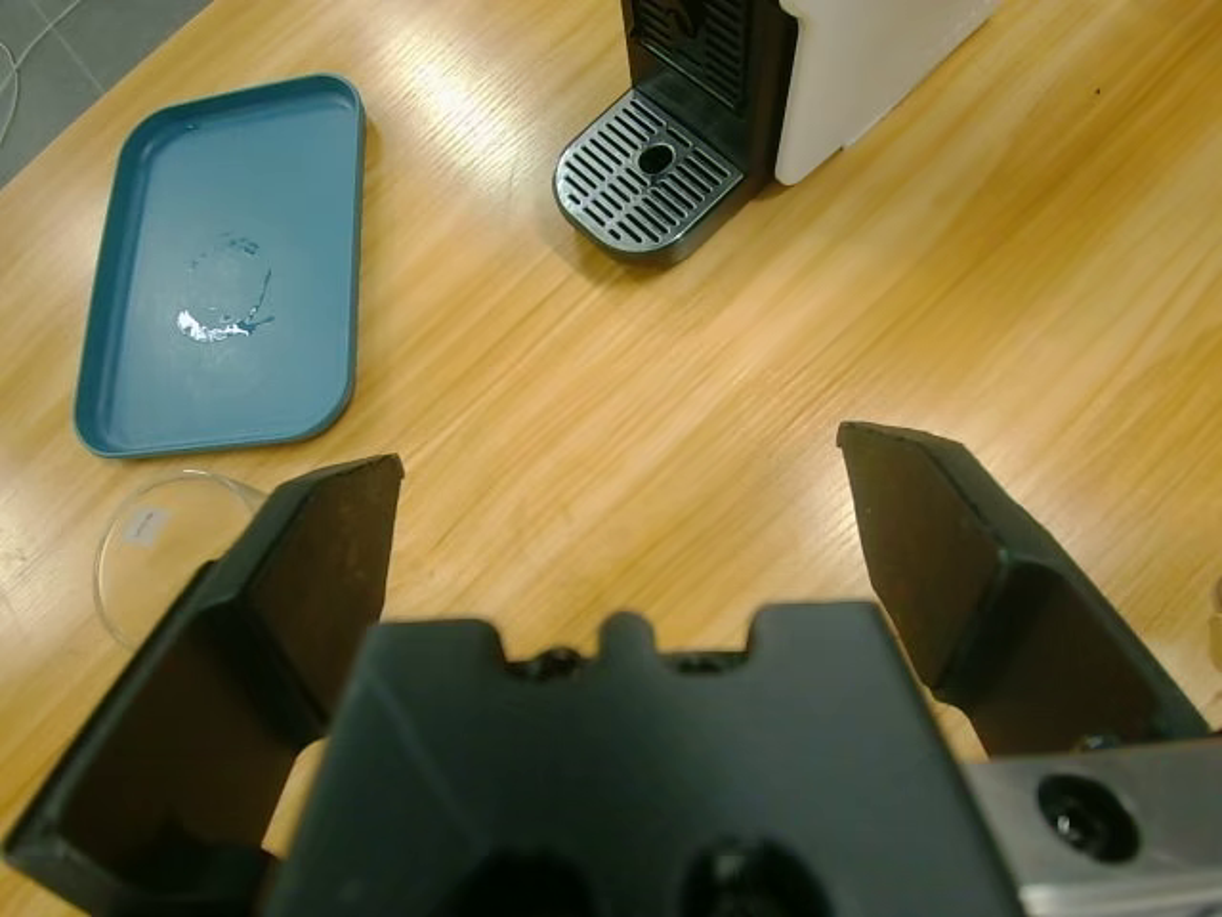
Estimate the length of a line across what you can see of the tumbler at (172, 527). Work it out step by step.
True size ≈ 10.0 cm
Endpoints: (97, 610), (223, 473)
Size in pixels = √((223 - 97)² + (610 - 473)²) = 186 px
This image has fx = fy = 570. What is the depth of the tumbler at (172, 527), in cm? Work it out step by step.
Distance = focal length × true size / size in pixels = 570 × 10.0 / 186 = 30.6 cm
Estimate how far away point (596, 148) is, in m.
0.30
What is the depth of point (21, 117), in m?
1.53
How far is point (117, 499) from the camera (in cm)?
31.8
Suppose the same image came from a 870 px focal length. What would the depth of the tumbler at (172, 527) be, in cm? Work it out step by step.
Distance = focal length × true size / size in pixels = 870 × 10.0 / 186 = 46.8 cm
